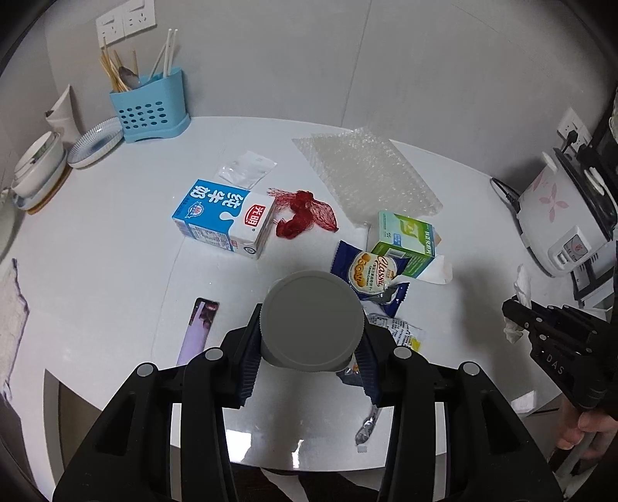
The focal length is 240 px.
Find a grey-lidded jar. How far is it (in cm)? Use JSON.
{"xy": [311, 320], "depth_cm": 7.9}
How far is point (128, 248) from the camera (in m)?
0.253
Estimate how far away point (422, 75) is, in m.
0.295
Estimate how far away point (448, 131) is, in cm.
38.4
